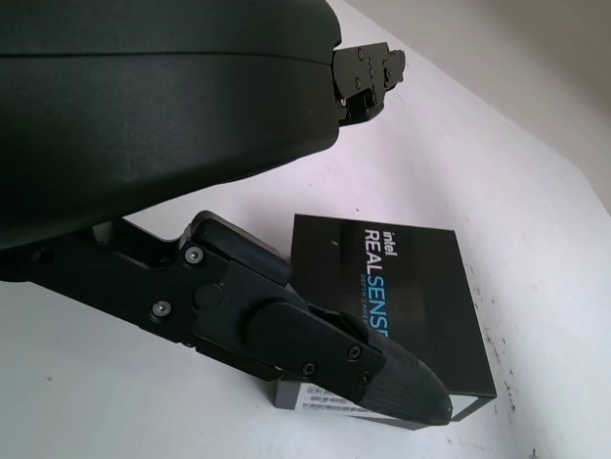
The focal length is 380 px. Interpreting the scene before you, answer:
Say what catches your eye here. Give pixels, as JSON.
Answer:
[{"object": "black box", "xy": [384, 289]}]

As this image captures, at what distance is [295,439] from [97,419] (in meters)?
0.092

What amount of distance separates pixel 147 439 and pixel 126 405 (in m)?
0.016

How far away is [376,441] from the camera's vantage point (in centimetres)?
21.4

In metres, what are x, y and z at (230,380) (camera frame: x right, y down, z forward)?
(-0.037, 0.074, 0.189)

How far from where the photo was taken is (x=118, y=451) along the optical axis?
150mm

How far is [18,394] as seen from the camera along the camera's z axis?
0.462 ft

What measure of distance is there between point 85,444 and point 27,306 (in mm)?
60

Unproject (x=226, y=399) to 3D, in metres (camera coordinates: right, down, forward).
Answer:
(-0.038, 0.081, 0.183)

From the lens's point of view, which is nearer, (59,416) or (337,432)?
(59,416)

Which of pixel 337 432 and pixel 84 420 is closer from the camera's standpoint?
pixel 84 420

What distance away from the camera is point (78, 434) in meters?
0.146

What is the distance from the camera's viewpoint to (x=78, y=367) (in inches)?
6.12

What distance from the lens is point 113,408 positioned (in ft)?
0.514

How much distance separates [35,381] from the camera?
5.74 inches

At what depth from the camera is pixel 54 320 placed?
160mm

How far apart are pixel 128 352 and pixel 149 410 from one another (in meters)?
0.026
